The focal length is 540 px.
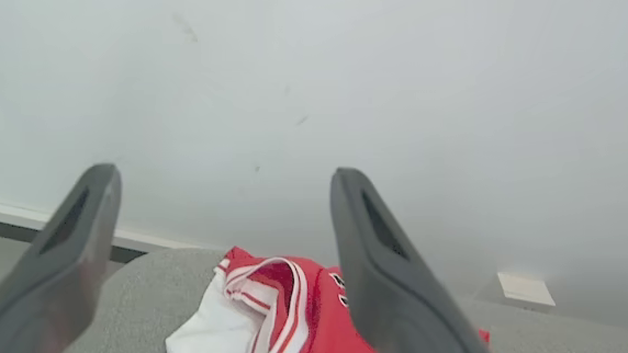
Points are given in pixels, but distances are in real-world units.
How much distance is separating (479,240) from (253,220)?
0.320 m

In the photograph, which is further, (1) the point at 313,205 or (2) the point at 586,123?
(1) the point at 313,205

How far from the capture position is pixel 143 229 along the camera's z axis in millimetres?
776

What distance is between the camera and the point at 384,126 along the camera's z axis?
0.657m

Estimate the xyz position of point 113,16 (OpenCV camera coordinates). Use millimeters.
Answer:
(-214, -171, 538)

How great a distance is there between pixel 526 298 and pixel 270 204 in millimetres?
413

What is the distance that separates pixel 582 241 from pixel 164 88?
1.991 ft

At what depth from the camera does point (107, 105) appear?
2.026 ft

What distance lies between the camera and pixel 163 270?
1.497 ft

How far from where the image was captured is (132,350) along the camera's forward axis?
1.291ft

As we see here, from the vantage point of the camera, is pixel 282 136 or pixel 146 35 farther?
pixel 282 136

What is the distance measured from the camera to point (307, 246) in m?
0.808

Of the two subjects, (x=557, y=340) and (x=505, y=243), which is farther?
(x=505, y=243)

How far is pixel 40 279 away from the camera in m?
0.075

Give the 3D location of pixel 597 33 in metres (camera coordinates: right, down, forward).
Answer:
(0.282, -0.146, 0.578)

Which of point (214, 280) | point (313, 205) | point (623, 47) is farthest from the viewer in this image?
point (313, 205)

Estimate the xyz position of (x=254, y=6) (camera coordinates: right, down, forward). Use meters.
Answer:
(-0.063, -0.176, 0.540)

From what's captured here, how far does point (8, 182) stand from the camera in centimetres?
69.8

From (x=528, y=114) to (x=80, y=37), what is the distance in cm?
51.1

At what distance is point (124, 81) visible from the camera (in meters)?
0.594

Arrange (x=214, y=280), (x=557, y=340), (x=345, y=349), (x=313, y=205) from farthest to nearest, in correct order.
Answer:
(x=313, y=205) > (x=557, y=340) > (x=214, y=280) > (x=345, y=349)

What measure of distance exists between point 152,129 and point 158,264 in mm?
235

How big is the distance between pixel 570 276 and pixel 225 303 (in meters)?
0.620
